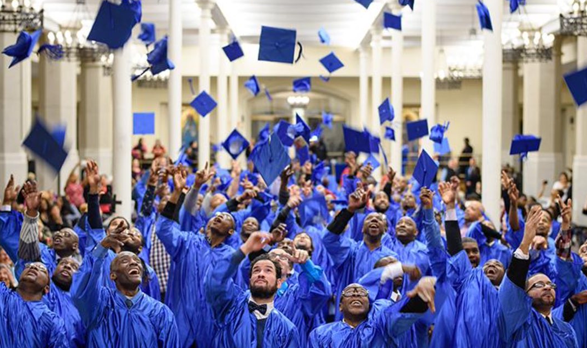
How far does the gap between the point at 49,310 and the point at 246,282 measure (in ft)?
9.02

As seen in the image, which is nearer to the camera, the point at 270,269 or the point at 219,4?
the point at 270,269

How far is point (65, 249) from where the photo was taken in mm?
8922

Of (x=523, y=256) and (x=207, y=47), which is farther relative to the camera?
(x=207, y=47)

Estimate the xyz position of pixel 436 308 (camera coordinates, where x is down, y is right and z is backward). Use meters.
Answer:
(0.91, 0.97, -7.15)

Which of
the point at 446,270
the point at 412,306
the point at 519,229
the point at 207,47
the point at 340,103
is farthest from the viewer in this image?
the point at 340,103

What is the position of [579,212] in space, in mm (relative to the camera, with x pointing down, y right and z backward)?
(868, 6522, -24049)

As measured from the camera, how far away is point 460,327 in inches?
314

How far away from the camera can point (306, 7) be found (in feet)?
93.4

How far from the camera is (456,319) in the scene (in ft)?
26.7

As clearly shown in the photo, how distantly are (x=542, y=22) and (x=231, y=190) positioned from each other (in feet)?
54.4

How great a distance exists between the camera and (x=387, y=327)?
6838 mm

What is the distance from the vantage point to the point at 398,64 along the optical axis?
24079 millimetres

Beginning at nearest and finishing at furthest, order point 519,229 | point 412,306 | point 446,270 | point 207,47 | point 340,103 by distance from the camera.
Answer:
point 412,306 < point 446,270 < point 519,229 < point 207,47 < point 340,103

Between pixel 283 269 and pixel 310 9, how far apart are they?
2183cm

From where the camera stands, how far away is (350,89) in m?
43.5

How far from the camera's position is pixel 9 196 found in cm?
892

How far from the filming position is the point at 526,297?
7.02 m

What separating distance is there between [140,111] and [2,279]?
109ft

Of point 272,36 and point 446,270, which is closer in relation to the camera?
point 446,270

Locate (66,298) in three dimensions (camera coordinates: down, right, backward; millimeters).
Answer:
(949, -1728, -8015)

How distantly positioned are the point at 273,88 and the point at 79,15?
1513cm

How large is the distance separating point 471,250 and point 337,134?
37.4 metres
